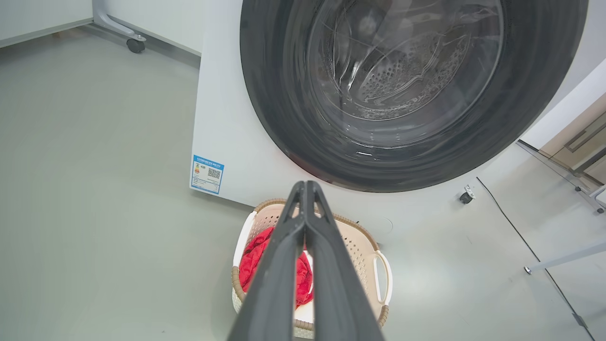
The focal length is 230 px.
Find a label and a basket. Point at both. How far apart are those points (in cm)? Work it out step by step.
Label: pixel (207, 169), depth ≈ 53.5 cm
Basket: pixel (365, 254), depth ≈ 54.2 cm
Gap in the image plane ≈ 41.7 cm
Depth gap = 54.2 - 53.5 = 0.7 cm
Straight-line distance = sqrt(gap in the image plane^2 + depth gap^2) = sqrt(41.7^2 + 0.7^2) = 41.7 cm
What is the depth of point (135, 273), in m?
0.436
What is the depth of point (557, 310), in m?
0.981
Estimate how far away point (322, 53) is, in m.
0.376
